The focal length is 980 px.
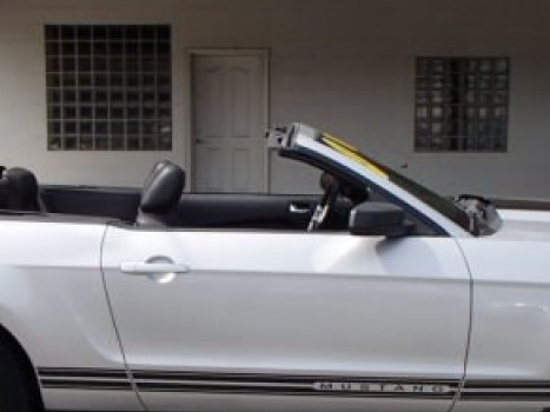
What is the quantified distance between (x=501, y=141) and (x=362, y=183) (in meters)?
8.50

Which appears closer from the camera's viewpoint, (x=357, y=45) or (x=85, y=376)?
(x=85, y=376)

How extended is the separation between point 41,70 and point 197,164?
2289 millimetres

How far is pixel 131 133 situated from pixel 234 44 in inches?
67.5

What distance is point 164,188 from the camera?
15.0 ft

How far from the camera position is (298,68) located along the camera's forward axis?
40.1ft

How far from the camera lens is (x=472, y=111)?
12.3 m

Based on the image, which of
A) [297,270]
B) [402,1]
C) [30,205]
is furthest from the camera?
[402,1]

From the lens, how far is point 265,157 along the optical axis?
12257mm

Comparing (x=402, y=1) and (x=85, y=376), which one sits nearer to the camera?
(x=85, y=376)

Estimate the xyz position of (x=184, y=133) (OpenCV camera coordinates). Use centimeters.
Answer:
(-113, -90, 1222)

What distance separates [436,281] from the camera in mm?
3981

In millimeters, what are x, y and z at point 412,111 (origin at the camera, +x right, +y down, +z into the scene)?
(1711, -1175, 12241)

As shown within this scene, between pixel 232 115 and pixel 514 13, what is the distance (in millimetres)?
3700

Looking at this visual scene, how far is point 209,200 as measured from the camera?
5.30m

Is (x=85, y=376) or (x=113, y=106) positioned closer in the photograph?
(x=85, y=376)

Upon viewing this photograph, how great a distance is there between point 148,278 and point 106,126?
8633 mm

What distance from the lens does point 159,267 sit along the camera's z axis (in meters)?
3.97

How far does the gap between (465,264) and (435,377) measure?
0.48 metres

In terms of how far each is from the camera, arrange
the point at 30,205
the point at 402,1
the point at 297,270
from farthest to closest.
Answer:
1. the point at 402,1
2. the point at 30,205
3. the point at 297,270

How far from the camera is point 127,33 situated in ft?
40.5

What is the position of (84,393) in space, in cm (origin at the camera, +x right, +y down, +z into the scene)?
(-79, 78, 401)

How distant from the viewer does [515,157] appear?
40.2ft
